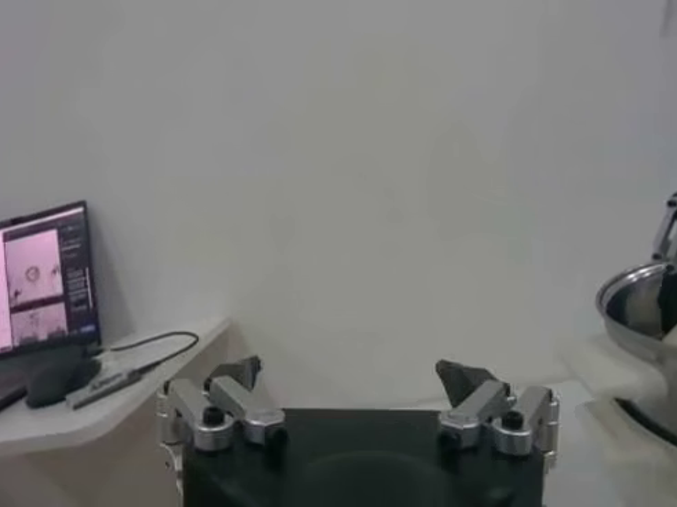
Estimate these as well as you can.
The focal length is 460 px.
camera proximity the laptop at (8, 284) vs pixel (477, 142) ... Pixel (477, 142).
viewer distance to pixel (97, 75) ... 30.0 inches.
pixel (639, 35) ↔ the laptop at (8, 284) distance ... 41.9 inches.
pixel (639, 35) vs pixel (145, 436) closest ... Pixel (639, 35).
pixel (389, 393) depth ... 29.5 inches.
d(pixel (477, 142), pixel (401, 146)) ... 4.4 inches.
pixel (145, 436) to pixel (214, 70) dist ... 26.4 inches.
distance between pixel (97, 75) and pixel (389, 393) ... 28.7 inches.
